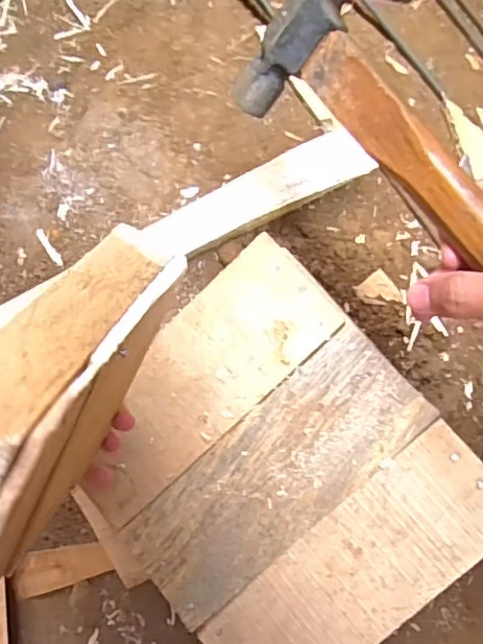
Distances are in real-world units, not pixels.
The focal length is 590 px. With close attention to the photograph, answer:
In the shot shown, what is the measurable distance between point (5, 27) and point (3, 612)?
0.579 meters

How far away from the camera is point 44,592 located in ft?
1.927

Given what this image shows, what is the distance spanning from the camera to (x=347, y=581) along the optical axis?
0.395m

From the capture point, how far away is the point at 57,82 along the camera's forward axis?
24.91 inches

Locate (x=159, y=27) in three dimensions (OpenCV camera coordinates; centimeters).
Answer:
(-8.1, -29.1, 62.4)

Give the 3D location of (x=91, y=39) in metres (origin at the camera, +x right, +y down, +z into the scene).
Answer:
(-0.150, -0.283, 0.635)

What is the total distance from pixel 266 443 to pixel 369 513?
0.087 meters

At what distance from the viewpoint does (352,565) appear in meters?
0.396

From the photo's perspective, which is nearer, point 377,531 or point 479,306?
point 479,306

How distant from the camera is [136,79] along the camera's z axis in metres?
0.590

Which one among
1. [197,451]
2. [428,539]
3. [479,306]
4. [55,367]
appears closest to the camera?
[55,367]

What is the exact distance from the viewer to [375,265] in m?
0.518

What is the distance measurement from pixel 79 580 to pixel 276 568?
25.5 cm

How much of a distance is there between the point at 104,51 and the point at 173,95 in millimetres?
115

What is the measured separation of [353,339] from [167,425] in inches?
5.92

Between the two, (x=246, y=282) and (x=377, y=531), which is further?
(x=246, y=282)

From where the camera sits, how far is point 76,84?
618 millimetres

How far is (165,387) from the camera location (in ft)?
1.455

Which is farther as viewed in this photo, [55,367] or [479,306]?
[479,306]

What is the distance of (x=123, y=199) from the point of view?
53.8 centimetres

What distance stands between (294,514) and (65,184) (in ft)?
1.176

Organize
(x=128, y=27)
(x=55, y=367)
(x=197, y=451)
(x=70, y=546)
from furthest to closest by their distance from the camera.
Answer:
(x=128, y=27)
(x=70, y=546)
(x=197, y=451)
(x=55, y=367)

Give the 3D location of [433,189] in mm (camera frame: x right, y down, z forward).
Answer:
(94, -64, 291)
